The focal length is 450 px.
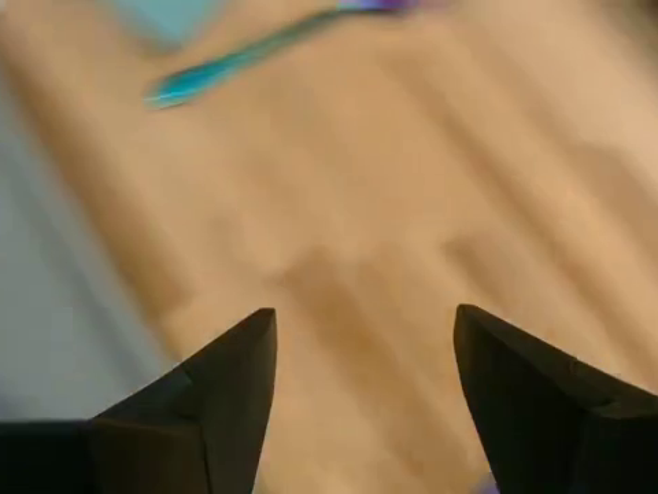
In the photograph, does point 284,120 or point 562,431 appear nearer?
point 562,431

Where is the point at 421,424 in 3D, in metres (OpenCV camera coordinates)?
(0.053, 0.102, 0.256)

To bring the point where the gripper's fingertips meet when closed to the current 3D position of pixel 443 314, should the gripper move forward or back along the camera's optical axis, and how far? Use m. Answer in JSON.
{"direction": "forward", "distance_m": 0.151}

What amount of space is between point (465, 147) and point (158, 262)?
200 mm

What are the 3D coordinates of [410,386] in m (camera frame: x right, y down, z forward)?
(0.047, 0.080, 0.258)

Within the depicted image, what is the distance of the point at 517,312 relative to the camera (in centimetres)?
25.7

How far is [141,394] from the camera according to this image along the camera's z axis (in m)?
0.064

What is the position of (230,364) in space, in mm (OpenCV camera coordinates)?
(-16, 19, 74)

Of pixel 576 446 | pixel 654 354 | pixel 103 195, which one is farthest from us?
pixel 103 195

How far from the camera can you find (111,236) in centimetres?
28.1

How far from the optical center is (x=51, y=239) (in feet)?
0.916

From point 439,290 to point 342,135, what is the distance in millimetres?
110

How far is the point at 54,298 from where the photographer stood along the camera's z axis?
0.277 metres

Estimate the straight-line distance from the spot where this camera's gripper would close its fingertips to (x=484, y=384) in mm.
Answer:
32

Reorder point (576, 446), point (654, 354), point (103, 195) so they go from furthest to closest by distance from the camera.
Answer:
1. point (103, 195)
2. point (654, 354)
3. point (576, 446)

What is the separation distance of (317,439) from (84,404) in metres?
0.145

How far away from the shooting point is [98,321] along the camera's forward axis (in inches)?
10.75

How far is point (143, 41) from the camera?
0.952 feet

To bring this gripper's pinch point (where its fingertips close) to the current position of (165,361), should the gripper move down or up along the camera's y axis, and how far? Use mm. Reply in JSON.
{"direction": "down", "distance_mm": 51}

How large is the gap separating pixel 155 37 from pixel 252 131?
9.0cm

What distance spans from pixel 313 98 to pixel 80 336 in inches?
8.17

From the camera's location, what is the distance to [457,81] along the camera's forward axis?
27.1 centimetres

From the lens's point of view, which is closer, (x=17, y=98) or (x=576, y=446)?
(x=576, y=446)

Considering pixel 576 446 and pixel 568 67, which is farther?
pixel 568 67

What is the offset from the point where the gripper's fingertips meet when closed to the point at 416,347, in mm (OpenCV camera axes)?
(42, 40, 151)

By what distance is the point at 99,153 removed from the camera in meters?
0.286

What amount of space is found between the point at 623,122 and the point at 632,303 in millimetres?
104
